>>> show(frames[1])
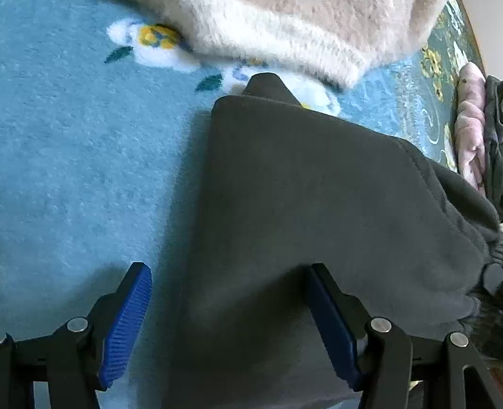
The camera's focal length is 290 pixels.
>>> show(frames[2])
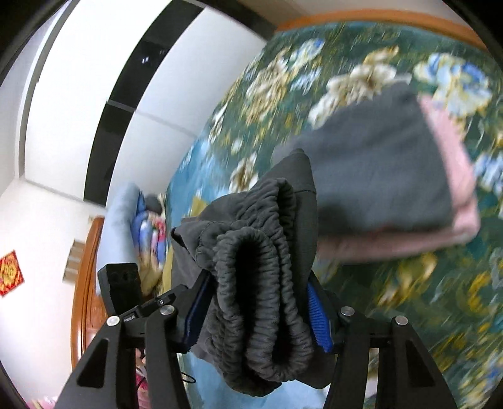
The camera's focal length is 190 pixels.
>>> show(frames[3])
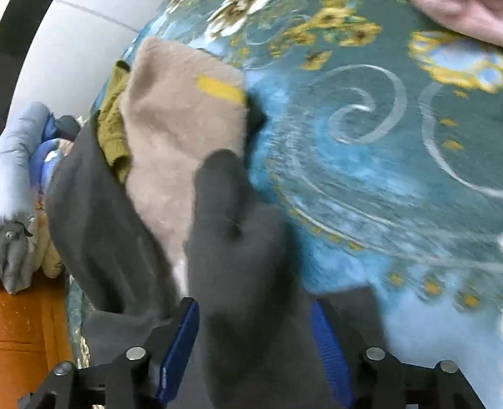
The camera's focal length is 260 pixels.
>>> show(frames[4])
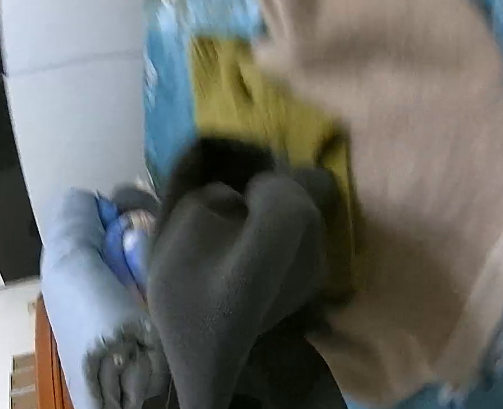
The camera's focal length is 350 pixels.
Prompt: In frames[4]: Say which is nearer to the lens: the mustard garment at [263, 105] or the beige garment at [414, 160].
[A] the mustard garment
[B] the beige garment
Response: [B] the beige garment

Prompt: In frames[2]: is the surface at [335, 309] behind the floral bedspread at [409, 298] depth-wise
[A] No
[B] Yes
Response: [A] No

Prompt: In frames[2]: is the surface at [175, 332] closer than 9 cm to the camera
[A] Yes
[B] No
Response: [A] Yes

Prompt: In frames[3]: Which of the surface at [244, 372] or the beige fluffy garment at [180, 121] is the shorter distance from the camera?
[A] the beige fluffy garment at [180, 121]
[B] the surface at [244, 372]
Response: [B] the surface at [244, 372]

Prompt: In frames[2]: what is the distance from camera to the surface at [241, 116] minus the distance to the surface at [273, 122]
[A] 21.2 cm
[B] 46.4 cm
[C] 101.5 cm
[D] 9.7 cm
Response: [A] 21.2 cm

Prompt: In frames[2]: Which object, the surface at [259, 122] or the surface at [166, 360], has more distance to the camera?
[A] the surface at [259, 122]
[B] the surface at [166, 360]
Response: [A] the surface at [259, 122]

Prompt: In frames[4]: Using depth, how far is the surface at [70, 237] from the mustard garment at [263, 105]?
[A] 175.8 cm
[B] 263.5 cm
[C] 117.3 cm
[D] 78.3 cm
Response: [D] 78.3 cm

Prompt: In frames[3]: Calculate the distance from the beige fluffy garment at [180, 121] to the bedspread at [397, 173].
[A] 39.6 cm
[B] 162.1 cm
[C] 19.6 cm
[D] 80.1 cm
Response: [C] 19.6 cm

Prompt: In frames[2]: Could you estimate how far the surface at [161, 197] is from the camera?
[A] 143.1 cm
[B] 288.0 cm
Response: [A] 143.1 cm

